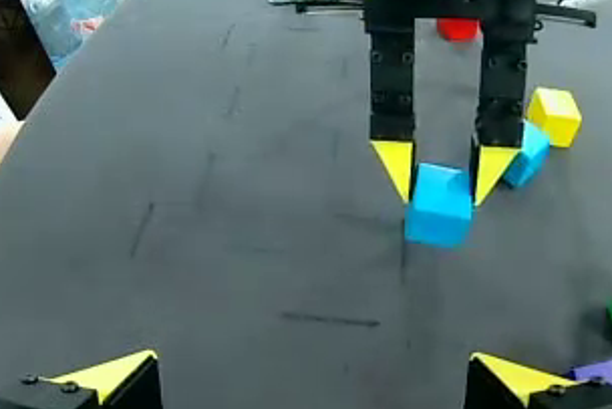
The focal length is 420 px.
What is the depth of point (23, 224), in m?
0.27
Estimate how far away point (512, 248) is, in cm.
23.4
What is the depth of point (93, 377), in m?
0.09
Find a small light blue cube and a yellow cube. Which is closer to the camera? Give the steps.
Small light blue cube: pixel (437, 220), depth ≈ 20.3 cm
Yellow cube: pixel (554, 109), depth ≈ 25.7 cm
Comparison: 20.3 < 25.7
Closer: small light blue cube
